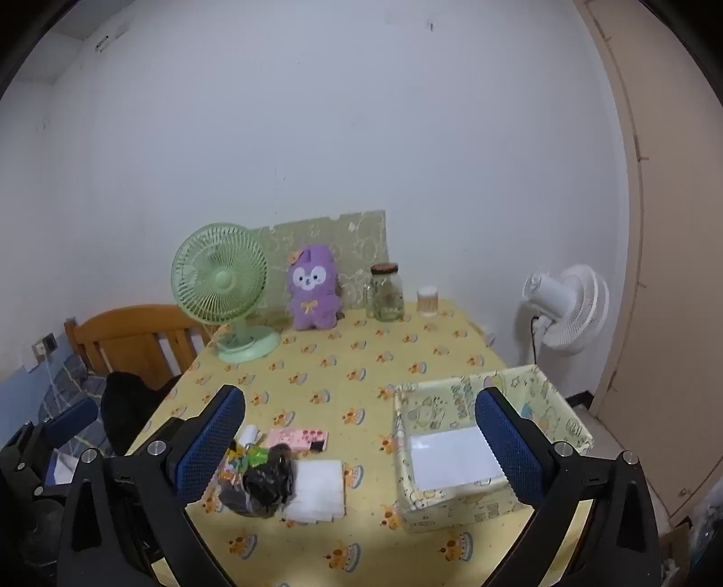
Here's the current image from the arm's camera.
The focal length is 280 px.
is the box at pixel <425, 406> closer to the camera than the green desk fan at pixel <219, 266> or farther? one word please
closer
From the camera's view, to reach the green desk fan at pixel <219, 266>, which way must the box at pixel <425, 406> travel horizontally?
left
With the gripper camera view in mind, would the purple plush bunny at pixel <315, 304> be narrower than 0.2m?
yes
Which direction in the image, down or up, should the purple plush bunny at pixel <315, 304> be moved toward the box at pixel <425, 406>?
down
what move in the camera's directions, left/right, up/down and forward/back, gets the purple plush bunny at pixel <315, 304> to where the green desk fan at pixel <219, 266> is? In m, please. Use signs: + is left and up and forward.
(0.162, 0.073, -0.207)
